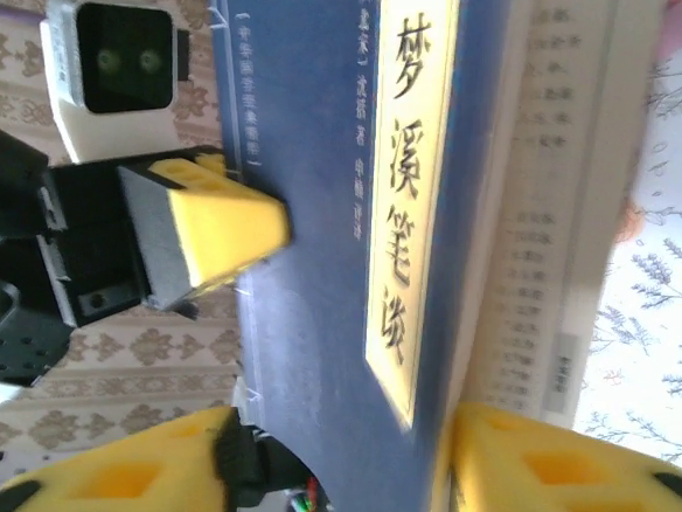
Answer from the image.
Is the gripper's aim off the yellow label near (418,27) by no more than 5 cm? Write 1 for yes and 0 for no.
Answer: 0
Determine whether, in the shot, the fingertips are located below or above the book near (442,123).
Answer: The fingertips appear below the book near (442,123) in the shot.
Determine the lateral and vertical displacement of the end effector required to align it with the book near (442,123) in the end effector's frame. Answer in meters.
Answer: In the end effector's frame, pointing the fingers straight at the book near (442,123) calls for a shift of 0.02 m right and 0.06 m up.
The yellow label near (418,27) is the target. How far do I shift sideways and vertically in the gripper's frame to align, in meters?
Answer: The gripper should go 0.01 m right and 0.07 m up.
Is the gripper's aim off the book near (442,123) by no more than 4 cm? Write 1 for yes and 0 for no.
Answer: 0
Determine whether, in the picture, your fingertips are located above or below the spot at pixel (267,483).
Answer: In the picture, the fingertips are above the spot at pixel (267,483).
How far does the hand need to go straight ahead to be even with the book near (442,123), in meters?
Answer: It's 0.01 m.
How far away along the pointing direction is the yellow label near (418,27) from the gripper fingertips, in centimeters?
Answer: 2 cm more.
